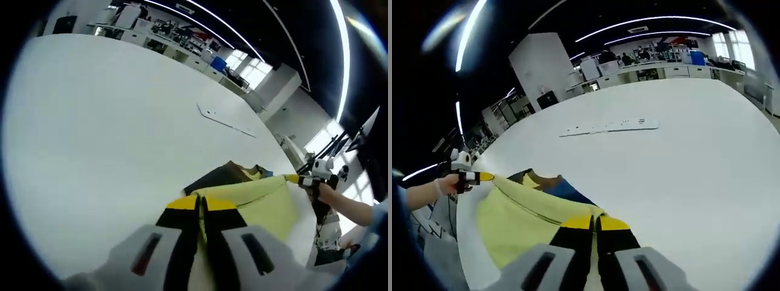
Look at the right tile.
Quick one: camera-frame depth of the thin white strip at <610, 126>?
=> I'd estimate 12.9 in.
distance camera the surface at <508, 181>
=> The surface at <508, 181> sits about 9.3 in away.
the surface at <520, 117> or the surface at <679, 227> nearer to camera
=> Going with the surface at <679, 227>.
